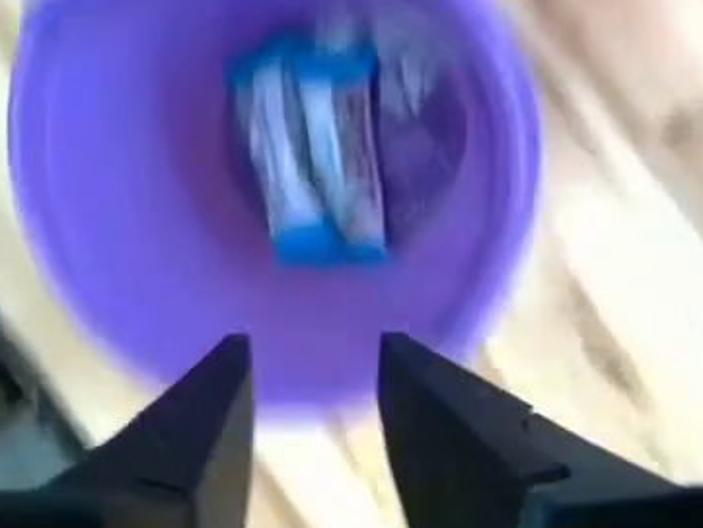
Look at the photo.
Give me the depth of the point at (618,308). 266 millimetres.
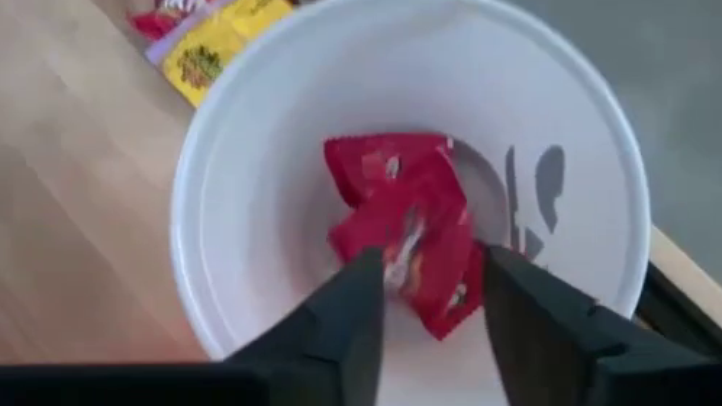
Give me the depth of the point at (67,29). 290 millimetres.
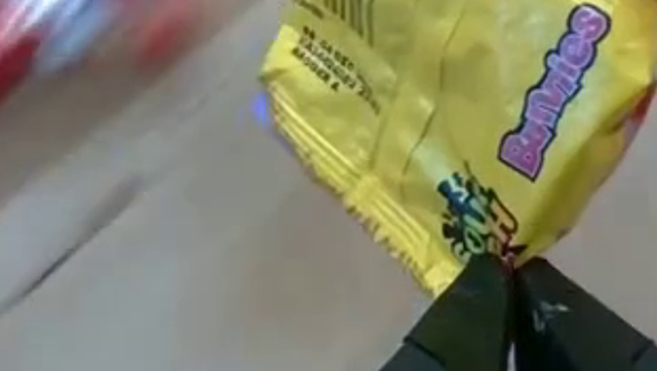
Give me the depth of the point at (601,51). 86 millimetres.
